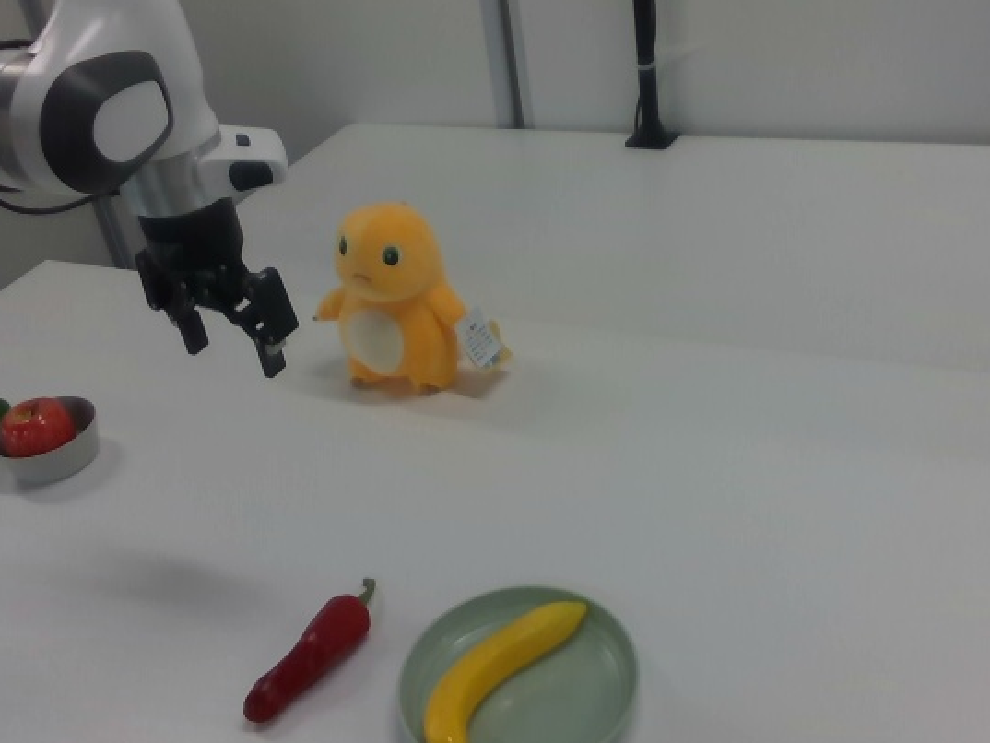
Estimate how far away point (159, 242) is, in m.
0.889
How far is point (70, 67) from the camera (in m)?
0.735
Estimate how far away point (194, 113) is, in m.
0.840
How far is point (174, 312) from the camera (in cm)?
98.4
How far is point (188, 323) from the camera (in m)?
1.000
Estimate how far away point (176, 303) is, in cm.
96.5
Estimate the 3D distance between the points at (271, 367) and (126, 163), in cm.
25.2
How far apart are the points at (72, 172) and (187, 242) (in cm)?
14.8
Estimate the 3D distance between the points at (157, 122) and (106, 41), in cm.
6.2
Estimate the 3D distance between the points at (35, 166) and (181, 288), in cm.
21.5
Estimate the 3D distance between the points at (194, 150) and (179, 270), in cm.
10.5
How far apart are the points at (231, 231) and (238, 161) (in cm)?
6.8
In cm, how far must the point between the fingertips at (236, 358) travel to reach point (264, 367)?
4.9
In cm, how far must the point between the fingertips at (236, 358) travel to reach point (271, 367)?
5.2
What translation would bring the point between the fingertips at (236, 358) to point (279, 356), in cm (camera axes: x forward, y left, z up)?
-3.8, -4.5, 0.1
